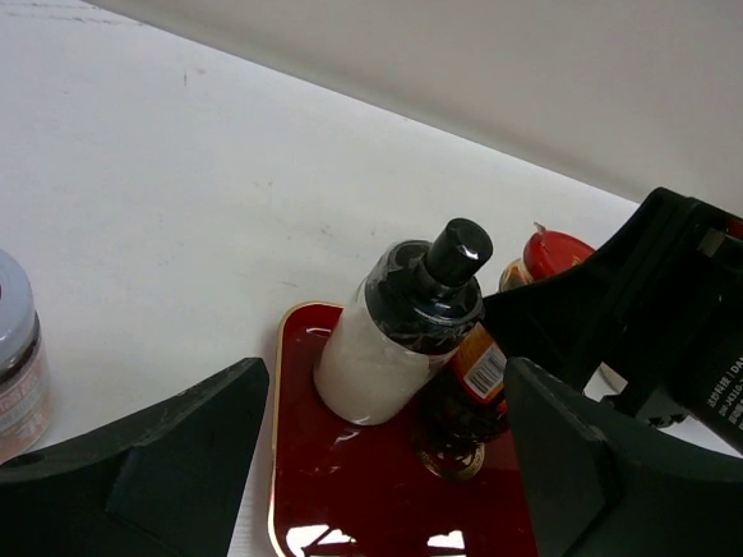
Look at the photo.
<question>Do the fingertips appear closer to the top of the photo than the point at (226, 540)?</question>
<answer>Yes.</answer>
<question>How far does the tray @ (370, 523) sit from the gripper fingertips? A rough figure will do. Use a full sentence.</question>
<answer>The tray @ (370, 523) is located 6 inches from the end effector's fingertips.</answer>
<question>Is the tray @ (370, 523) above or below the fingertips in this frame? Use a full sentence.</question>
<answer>The tray @ (370, 523) appears below the fingertips in the frame.</answer>
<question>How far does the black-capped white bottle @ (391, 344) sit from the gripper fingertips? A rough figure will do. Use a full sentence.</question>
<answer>The black-capped white bottle @ (391, 344) is located 4 inches from the end effector's fingertips.</answer>
